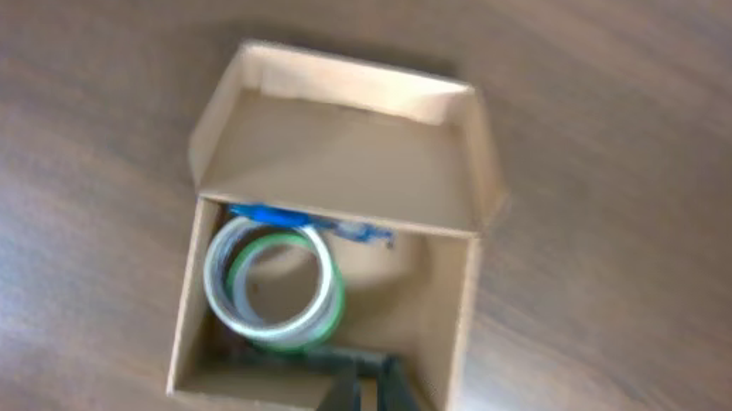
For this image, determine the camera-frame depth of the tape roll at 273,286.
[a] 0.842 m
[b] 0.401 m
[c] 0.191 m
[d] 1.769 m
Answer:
[b]
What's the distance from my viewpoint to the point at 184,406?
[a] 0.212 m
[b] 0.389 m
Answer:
[b]
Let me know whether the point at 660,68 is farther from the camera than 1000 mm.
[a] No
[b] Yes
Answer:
[a]
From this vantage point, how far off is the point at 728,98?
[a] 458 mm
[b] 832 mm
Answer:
[a]
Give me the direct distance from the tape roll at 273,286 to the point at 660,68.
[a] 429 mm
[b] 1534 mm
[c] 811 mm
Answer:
[a]
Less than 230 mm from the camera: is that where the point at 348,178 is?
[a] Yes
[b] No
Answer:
[b]
